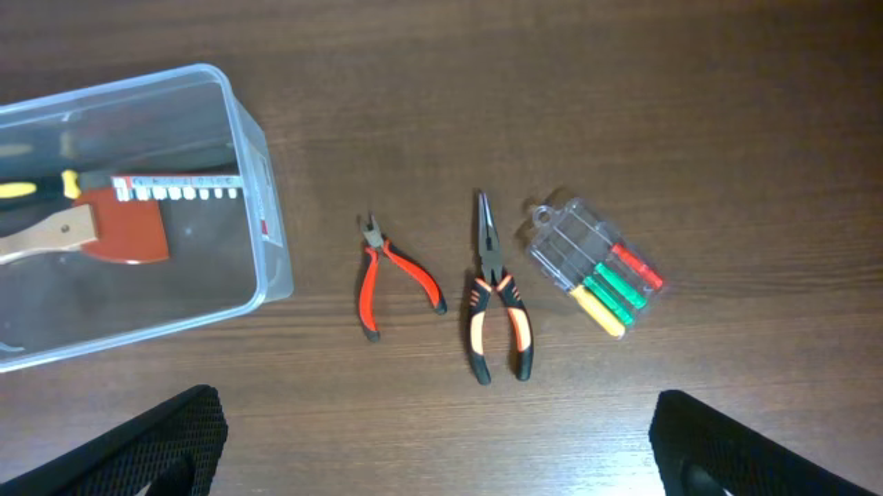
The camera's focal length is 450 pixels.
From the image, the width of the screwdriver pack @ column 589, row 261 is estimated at 7cm.
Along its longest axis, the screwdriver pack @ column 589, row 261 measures 13cm.
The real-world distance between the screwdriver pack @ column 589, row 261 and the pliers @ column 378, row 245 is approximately 19cm.
